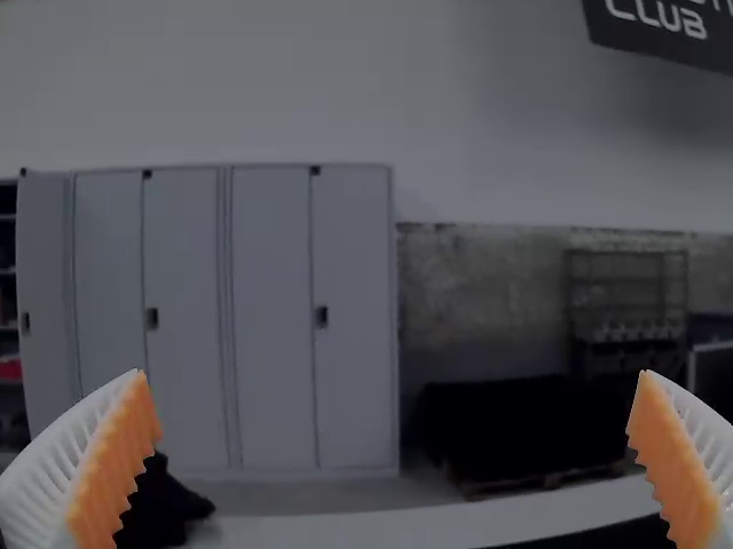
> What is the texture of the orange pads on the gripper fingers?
The orange pads have a ridged, saw-toothed surface.
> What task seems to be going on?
No clear task; the gripper is open and empty
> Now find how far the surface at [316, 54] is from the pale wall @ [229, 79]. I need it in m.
Around 0.54 m, point to point.
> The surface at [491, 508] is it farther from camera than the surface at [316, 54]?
No
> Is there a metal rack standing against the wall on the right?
Yes, a dark metal rack stands against the wall on the right.
